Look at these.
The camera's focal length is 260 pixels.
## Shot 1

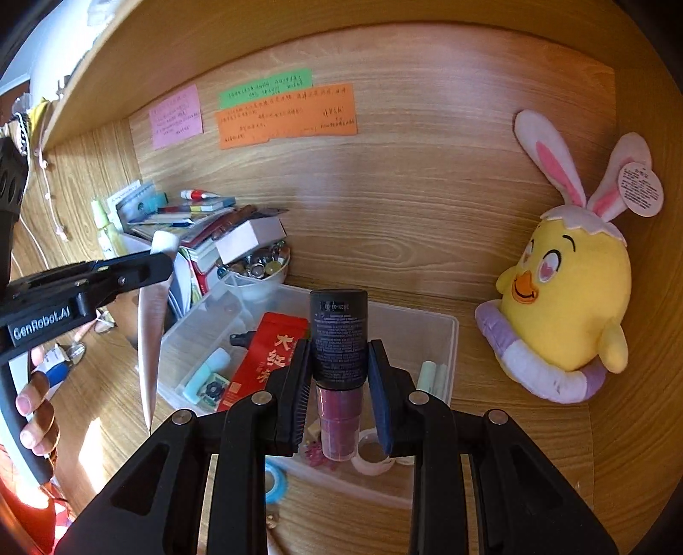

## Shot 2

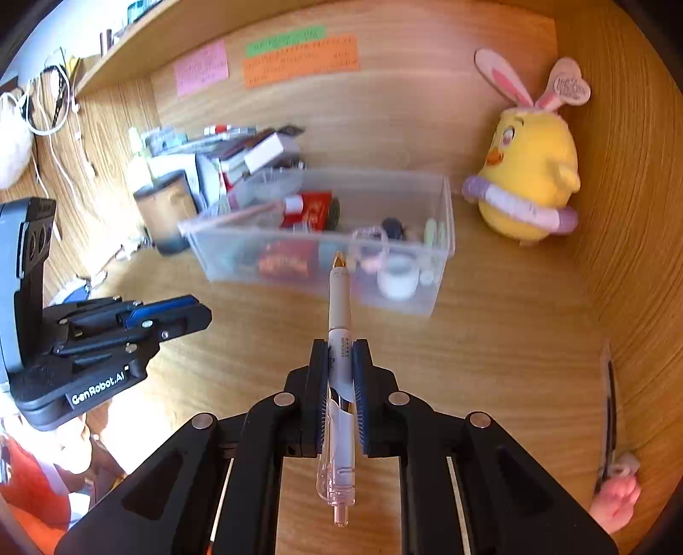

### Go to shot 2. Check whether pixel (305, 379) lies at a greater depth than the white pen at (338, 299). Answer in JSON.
{"answer": false}

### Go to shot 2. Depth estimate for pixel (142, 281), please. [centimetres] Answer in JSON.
{"answer_cm": 31.4}

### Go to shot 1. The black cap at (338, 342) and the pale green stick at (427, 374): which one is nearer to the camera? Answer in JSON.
{"answer": "black cap"}

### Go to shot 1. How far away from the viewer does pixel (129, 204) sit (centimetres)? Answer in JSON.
{"answer_cm": 34.8}

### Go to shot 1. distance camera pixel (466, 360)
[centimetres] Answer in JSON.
{"answer_cm": 25.7}

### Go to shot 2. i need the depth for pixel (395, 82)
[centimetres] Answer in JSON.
{"answer_cm": 30.2}

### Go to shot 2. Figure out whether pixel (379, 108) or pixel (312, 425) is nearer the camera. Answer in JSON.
{"answer": "pixel (312, 425)"}

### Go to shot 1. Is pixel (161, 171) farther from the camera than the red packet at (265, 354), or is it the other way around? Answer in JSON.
{"answer": "pixel (161, 171)"}

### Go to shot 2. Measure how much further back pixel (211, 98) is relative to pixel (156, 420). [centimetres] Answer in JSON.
{"answer_cm": 21.6}

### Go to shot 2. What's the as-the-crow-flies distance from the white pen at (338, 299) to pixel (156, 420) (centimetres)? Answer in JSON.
{"answer_cm": 18.9}

